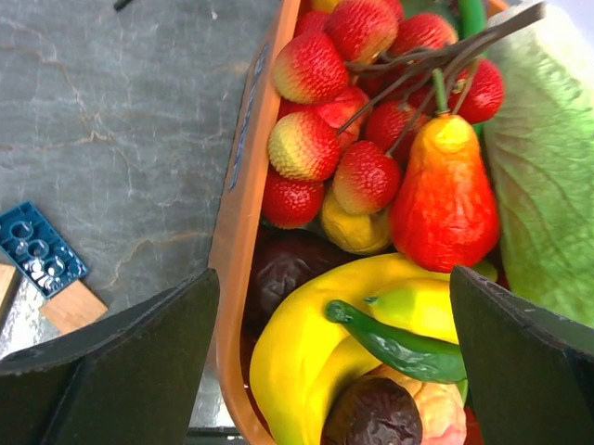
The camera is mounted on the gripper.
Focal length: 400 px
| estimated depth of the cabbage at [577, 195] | 7 inches. |
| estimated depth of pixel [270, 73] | 9 inches. |
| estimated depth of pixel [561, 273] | 6 inches. |
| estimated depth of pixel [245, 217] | 8 inches. |
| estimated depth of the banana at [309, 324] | 7 inches. |
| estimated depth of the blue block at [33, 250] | 12 inches. |
